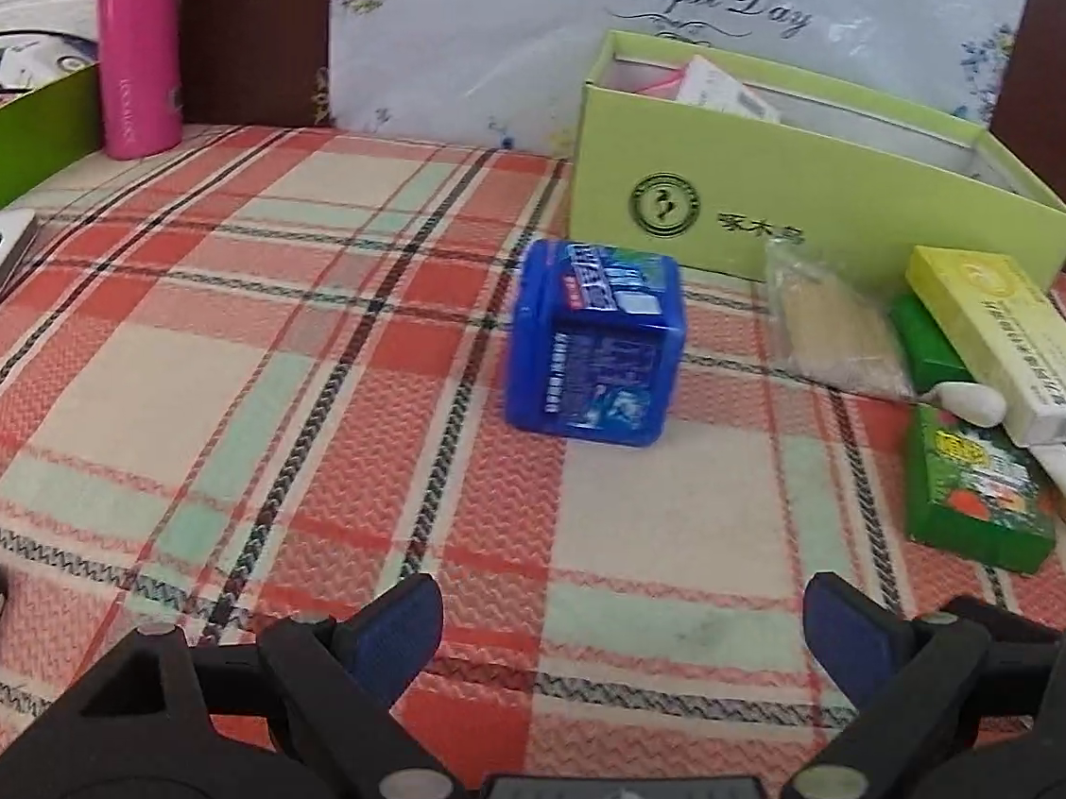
**Question:** Which wording, farther from or closer to, turns 'the glossy blue plastic cube at (x=596, y=342) is ___ the lens than the smooth pink flask' into an incorrect statement?
**Answer:** Farther from

**Question:** If a tool must reach the glossy blue plastic cube at (x=596, y=342) from the side facing the smooth pink flask, is that left or right, from the camera's view?
**Answer:** Left

**Question:** From the camera's angle, does the smooth pink flask head right if it's pushed at the glossy blue plastic cube at (x=596, y=342)?
**Answer:** Yes

**Question:** With fake shallow focus locked on the nearest part of the scene, which of the smooth pink flask or the glossy blue plastic cube at (x=596, y=342) would look crisper?
**Answer:** The glossy blue plastic cube

**Question:** Turn the image a quarter turn counterclockwise. Which of the smooth pink flask or the glossy blue plastic cube at (x=596, y=342) would then be further left?
**Answer:** The smooth pink flask

